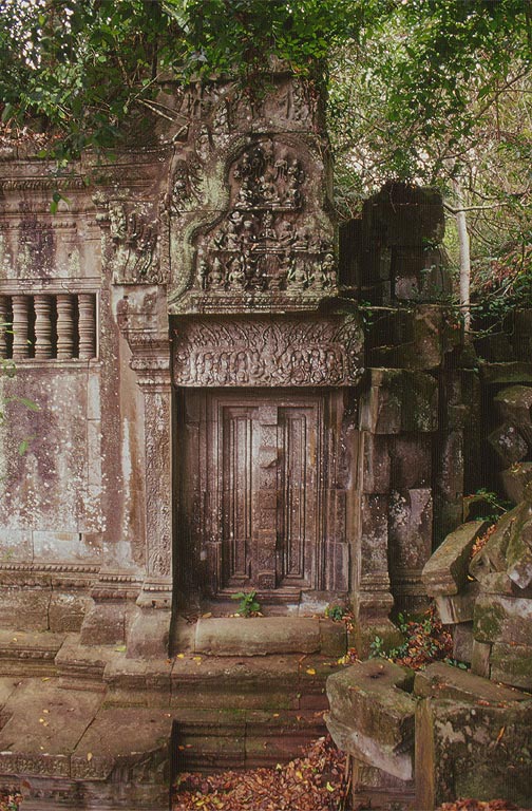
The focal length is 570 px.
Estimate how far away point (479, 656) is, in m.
3.797
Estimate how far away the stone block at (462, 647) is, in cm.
425.4
